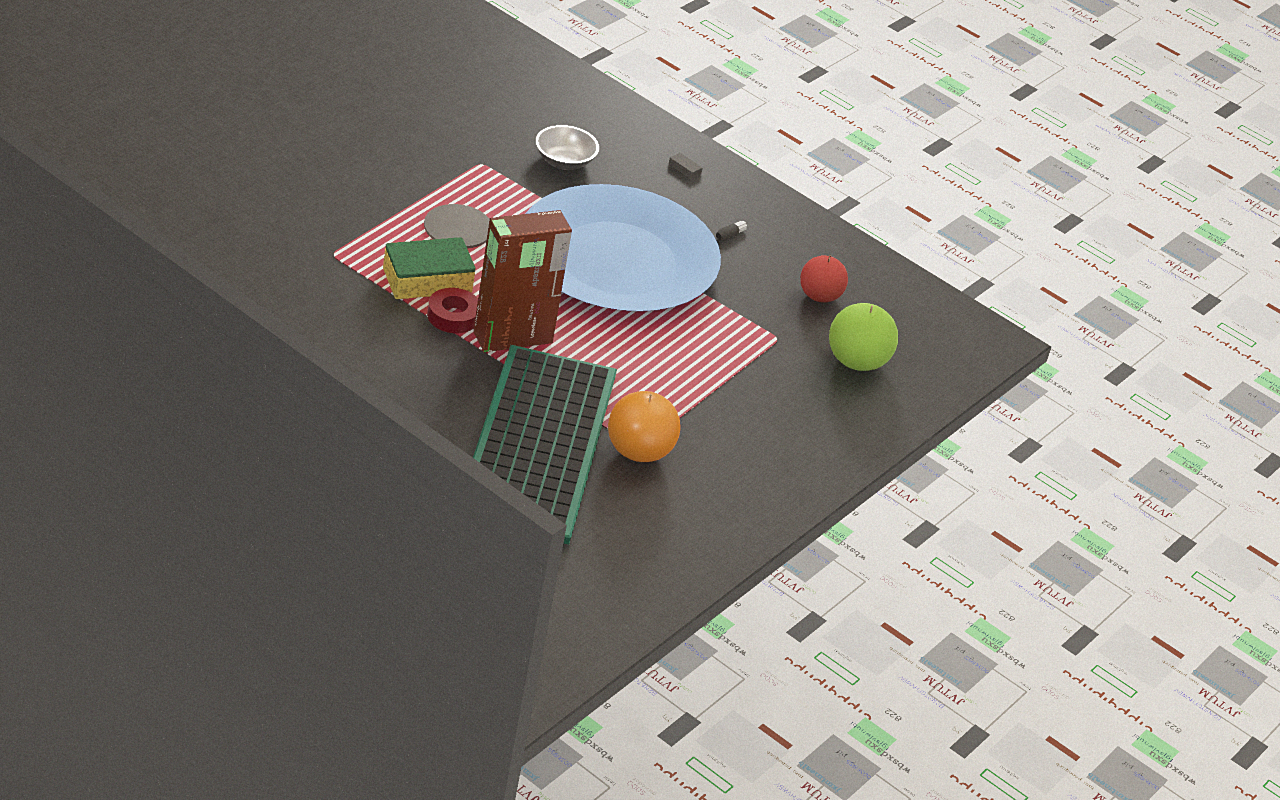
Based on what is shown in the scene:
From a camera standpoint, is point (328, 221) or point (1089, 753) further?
point (1089, 753)

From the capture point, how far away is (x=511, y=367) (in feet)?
9.674

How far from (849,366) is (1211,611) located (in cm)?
126.6

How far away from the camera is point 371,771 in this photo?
2674mm

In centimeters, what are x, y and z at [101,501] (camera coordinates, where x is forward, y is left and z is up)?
(280.1, 60.0, -11.3)

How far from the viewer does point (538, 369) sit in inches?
116.18

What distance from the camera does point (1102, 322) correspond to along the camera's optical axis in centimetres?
459.7

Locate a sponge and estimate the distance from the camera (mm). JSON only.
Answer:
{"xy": [428, 267], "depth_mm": 3028}

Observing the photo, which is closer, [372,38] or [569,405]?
[569,405]

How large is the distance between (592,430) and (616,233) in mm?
395

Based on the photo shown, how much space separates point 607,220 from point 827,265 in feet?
0.963

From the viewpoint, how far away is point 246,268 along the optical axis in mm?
3038

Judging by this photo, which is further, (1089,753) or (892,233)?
(892,233)

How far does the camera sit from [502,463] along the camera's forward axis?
9.247ft

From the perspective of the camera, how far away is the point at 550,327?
118.04 inches

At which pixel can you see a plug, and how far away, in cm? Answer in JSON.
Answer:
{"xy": [731, 230], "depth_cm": 322.8}

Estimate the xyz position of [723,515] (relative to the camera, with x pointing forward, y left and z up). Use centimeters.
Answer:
(283.8, -9.4, -13.0)

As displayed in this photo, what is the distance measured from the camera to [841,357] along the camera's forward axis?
3043 millimetres

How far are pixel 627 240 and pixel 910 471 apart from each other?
1160mm
